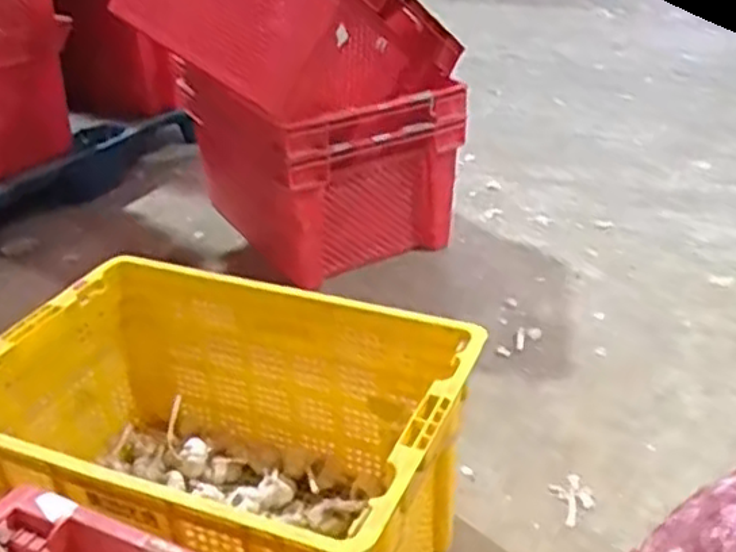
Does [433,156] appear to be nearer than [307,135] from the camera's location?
No

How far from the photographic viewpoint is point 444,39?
1743 mm

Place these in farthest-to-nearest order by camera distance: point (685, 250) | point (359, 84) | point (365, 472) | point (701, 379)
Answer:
1. point (685, 250)
2. point (359, 84)
3. point (701, 379)
4. point (365, 472)

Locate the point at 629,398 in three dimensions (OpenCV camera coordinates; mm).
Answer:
(456, 213, 1427)

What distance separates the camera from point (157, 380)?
1.297m

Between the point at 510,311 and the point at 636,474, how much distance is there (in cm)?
49.7

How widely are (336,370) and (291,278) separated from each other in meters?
0.585

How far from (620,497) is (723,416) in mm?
319

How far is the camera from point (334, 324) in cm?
121.8

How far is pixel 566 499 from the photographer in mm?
1224

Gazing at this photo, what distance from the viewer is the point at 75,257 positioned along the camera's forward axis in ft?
6.392

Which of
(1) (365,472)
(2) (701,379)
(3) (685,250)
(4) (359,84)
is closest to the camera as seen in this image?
(1) (365,472)

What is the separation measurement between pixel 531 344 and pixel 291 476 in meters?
0.598

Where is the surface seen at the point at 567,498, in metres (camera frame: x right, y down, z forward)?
(0.298, 0.333, 1.225)

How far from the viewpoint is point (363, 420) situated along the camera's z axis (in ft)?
4.022

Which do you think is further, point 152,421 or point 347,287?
point 347,287

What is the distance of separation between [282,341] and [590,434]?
0.535 meters

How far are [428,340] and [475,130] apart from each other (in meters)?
1.647

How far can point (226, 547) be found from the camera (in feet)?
2.777

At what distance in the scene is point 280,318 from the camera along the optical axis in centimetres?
122.3

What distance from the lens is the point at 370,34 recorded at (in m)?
1.608

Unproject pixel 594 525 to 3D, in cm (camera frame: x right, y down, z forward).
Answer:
(32.7, 36.0, 118.2)

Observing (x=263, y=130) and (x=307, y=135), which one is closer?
(x=307, y=135)
